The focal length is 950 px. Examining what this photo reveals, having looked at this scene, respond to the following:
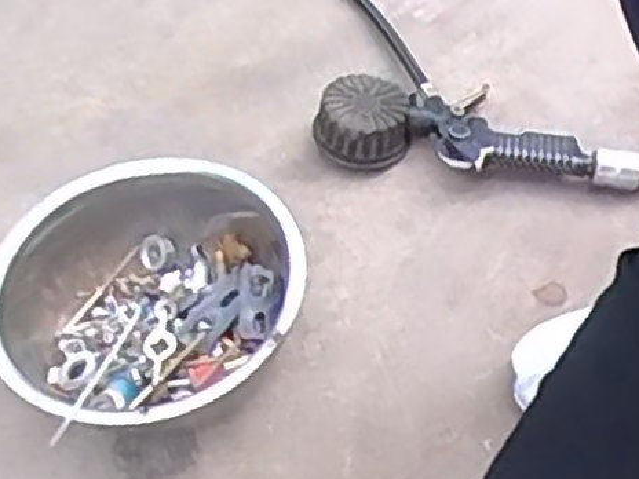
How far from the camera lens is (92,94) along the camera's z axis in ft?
2.50

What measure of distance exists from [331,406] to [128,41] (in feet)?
1.25

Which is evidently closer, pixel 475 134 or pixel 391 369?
pixel 391 369

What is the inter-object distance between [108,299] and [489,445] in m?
0.26

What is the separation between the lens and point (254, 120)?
74.7cm

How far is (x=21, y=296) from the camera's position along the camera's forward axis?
24.12 inches

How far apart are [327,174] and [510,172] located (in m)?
0.14

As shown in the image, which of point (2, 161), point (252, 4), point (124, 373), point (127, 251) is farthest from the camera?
point (252, 4)

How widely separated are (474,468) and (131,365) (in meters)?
0.21

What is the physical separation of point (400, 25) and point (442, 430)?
0.37m

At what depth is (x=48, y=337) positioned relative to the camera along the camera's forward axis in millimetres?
623

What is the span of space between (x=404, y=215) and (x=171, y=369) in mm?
207

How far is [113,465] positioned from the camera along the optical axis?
57.8cm

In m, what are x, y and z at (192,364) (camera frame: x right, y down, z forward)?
(-0.075, 0.074, 0.574)

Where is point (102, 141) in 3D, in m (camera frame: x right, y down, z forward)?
(-0.164, -0.075, 0.744)

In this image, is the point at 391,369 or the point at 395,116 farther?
the point at 395,116

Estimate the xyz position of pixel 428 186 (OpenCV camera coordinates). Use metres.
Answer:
(0.080, -0.039, 0.693)

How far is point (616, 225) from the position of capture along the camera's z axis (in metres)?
0.66

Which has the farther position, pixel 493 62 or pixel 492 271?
pixel 493 62

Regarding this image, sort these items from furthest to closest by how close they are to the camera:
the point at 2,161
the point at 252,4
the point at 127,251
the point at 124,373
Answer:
the point at 252,4
the point at 2,161
the point at 127,251
the point at 124,373

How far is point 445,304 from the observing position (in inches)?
24.86

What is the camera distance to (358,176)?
703 millimetres

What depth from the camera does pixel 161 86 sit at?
76.8 centimetres
